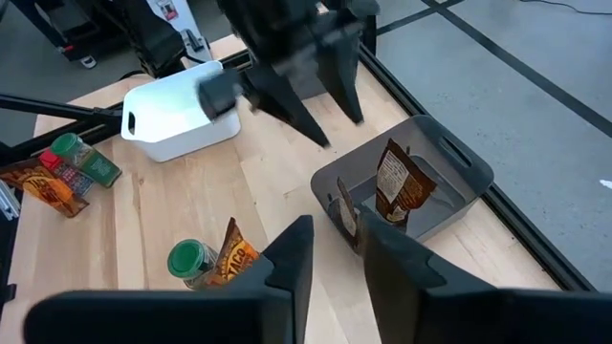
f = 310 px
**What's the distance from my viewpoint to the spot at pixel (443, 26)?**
196.2 centimeters.

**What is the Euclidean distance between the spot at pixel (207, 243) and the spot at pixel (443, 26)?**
208.4 centimeters.

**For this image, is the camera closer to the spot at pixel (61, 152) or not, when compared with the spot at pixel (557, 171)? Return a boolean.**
True

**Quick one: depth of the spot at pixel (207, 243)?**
47.3 centimeters.

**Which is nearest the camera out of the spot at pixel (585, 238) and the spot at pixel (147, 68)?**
The spot at pixel (147, 68).

